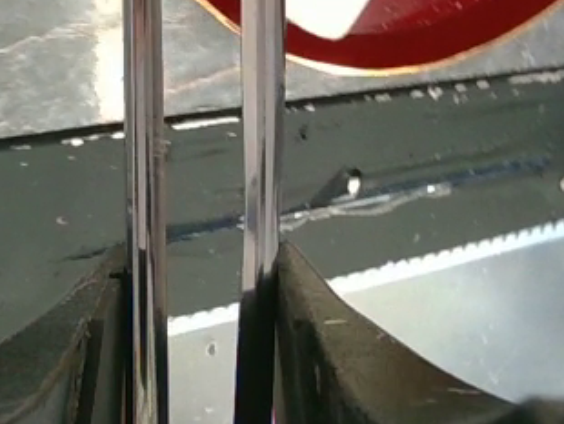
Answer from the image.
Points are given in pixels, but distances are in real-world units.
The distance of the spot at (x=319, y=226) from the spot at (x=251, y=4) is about 0.274 metres.
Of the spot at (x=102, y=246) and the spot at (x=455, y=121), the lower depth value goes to the spot at (x=102, y=246).
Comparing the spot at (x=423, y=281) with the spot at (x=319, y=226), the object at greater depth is the spot at (x=423, y=281).
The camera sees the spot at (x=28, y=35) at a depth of 0.262 metres.
